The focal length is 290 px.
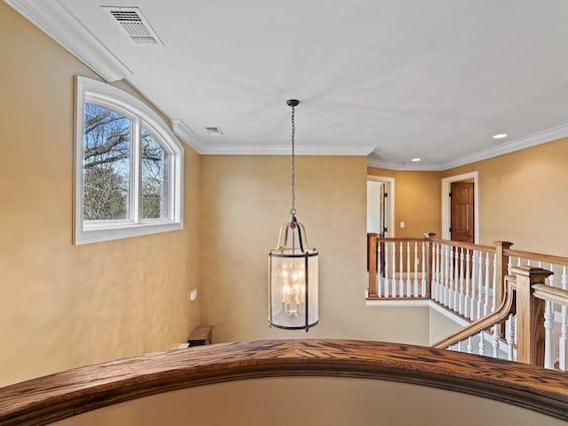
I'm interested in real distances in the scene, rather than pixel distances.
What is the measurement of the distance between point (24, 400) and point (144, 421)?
0.88ft

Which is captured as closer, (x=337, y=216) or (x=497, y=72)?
(x=497, y=72)

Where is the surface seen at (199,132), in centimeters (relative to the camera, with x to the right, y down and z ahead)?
(-105, -100, 368)

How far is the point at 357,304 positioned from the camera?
4402 millimetres

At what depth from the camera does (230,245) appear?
4413 millimetres

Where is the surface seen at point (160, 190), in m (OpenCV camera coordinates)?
(-1.38, -0.26, 3.33)

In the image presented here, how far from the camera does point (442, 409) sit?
799 mm

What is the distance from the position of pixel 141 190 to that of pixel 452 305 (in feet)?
13.3

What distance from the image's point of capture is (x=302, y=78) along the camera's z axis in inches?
86.1

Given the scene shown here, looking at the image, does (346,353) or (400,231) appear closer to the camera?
(346,353)

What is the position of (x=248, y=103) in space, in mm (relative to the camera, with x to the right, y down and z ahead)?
(-327, -1007, 2705)

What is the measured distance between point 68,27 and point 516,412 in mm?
2504

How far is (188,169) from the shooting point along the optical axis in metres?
3.88

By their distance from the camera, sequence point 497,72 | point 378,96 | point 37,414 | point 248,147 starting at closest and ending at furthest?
point 37,414 < point 497,72 < point 378,96 < point 248,147

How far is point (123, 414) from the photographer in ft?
2.48

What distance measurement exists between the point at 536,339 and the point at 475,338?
218cm

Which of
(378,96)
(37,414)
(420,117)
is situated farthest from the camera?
(420,117)

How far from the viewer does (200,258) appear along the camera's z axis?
4.40 meters

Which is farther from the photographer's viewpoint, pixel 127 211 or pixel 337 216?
pixel 337 216

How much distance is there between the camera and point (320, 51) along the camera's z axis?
183 cm

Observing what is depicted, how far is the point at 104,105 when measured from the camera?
2204 millimetres

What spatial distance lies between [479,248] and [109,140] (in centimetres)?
404

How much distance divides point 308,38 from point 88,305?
216cm
